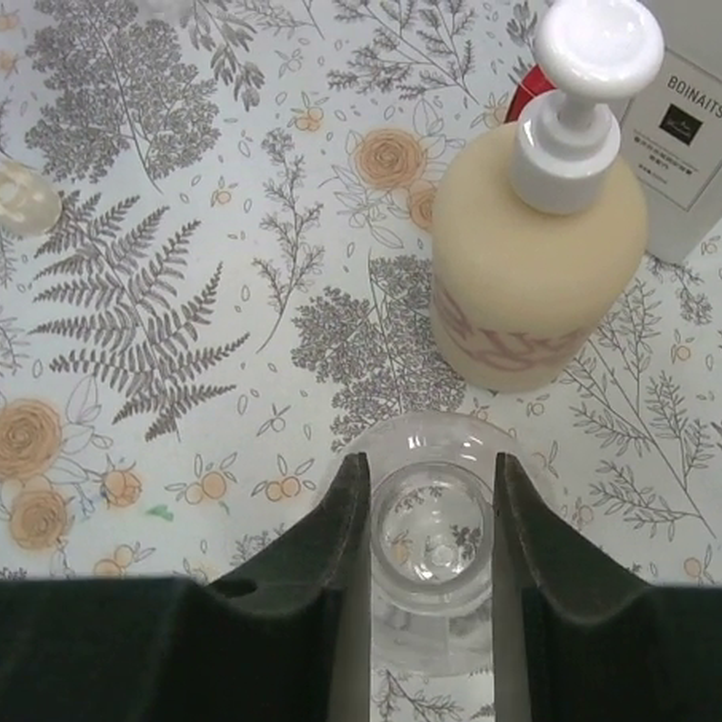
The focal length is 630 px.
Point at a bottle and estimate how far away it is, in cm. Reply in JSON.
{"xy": [537, 239], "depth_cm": 19.9}
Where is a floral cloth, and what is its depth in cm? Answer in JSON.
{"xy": [160, 367], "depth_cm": 31.4}
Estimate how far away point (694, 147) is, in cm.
25.7
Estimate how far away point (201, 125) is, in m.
0.351
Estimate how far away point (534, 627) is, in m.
0.067
